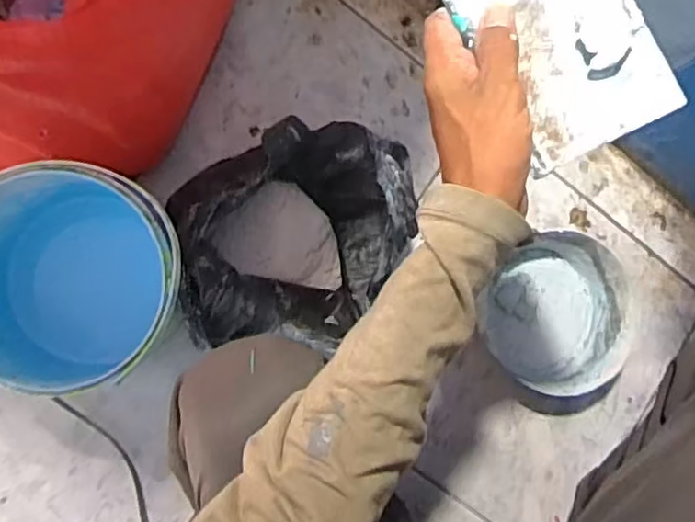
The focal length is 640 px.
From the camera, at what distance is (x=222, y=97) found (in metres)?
0.74

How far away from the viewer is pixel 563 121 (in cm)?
36.1

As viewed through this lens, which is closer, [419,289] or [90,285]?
[419,289]

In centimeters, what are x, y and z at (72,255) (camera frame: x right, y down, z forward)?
(-31.0, -0.7, 72.4)

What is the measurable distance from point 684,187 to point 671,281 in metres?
0.12

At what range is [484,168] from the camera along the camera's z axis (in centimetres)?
33.4

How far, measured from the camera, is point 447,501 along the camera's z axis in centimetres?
77.3

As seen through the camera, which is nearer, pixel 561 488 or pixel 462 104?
pixel 462 104

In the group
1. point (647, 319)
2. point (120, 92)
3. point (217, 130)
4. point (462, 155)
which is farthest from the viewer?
point (647, 319)

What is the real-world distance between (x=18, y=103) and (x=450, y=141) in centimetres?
34.1

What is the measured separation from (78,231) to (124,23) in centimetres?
34.7

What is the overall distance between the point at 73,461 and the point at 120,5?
494 mm

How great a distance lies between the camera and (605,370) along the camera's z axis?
0.75m

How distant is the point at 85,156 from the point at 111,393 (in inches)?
10.83

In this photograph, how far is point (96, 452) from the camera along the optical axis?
698 mm

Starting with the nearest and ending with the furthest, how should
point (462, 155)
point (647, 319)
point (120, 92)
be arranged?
point (462, 155), point (120, 92), point (647, 319)

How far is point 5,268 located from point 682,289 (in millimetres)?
806

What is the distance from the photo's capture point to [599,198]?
2.721ft

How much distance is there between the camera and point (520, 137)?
0.33m

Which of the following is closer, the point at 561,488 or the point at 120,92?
the point at 120,92

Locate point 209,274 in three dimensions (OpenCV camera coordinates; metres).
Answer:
(-0.117, 0.011, 0.543)

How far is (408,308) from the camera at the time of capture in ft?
1.12

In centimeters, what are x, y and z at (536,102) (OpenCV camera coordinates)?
(10.7, -9.0, 36.4)
